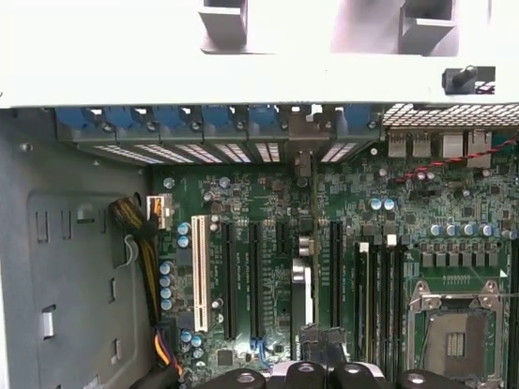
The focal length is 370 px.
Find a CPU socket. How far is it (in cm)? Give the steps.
Position in the image: (455, 343)
Opposite edges: (406, 335), (502, 337)
Span in the image = √((502 − 406)² + (337 − 335)²) = 96 px
Physical span ≈ 7.8 cm
Distance from the camera = focal length × physical span / span in the image = 370 × 7.8 / 96 = 30.1 cm
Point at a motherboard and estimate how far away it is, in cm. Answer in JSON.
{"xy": [450, 201], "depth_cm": 28.5}
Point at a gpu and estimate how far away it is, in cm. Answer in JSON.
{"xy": [302, 275], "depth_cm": 21.8}
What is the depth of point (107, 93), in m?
0.13
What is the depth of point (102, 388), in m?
0.21
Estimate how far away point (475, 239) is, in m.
0.29
